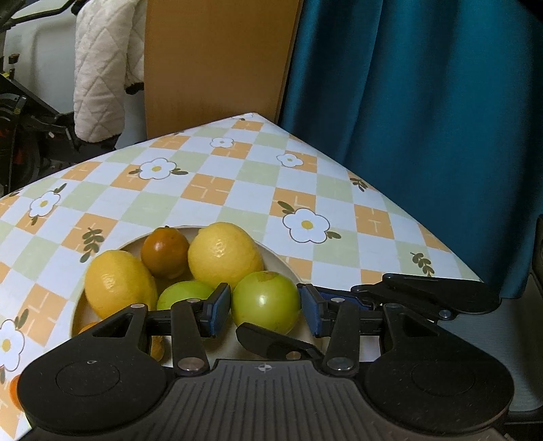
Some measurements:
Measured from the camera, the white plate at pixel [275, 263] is 0.219 metres away.
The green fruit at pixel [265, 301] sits 0.144 metres from the camera.
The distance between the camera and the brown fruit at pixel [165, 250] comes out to 0.190 metres.
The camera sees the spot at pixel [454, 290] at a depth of 0.122 metres.
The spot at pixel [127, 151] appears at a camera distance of 0.355 metres.
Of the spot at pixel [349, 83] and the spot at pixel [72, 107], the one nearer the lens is the spot at pixel [349, 83].
